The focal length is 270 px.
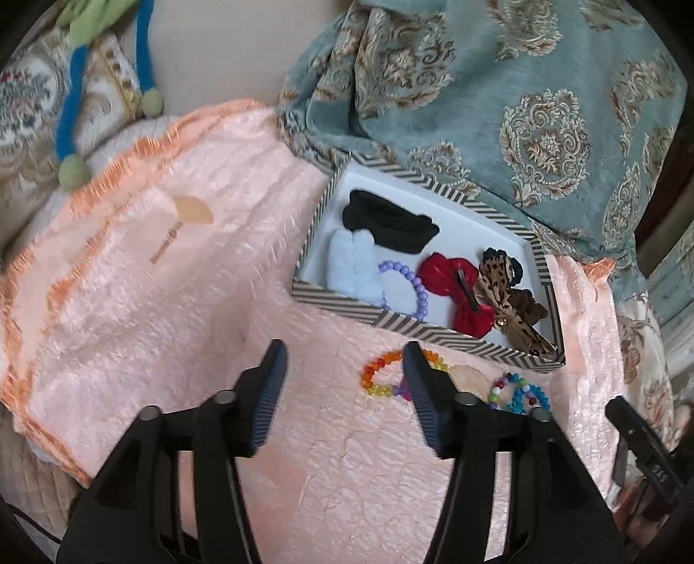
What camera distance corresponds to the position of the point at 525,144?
0.34m

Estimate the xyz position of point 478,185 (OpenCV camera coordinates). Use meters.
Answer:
(0.234, -0.172, 0.401)

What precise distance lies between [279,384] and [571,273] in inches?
21.10

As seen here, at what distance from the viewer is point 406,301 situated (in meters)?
0.27

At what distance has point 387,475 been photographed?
16.9cm

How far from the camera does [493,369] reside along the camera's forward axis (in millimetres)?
248

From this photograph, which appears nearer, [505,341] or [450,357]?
[450,357]

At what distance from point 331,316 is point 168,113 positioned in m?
0.66

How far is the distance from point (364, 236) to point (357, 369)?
4.94 inches

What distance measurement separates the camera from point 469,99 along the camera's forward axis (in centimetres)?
32.7

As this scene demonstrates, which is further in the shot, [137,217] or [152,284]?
[137,217]

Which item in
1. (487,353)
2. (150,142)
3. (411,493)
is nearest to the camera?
(411,493)

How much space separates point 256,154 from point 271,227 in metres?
0.17

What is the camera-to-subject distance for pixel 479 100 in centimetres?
32.4

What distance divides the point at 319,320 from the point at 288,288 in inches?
1.67

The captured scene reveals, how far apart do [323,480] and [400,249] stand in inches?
9.57

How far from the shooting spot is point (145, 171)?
10.81 inches

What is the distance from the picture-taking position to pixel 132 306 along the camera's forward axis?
0.19 m

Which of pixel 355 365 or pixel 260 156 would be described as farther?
pixel 260 156

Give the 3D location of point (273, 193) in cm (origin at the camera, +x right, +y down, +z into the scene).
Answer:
(-8.3, -10.7, 29.4)

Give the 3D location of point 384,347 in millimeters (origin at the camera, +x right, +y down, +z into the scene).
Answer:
(36, 57, 235)

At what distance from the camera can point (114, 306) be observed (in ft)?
0.60

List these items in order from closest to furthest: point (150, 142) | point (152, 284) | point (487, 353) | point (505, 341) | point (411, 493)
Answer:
point (411, 493)
point (152, 284)
point (487, 353)
point (505, 341)
point (150, 142)
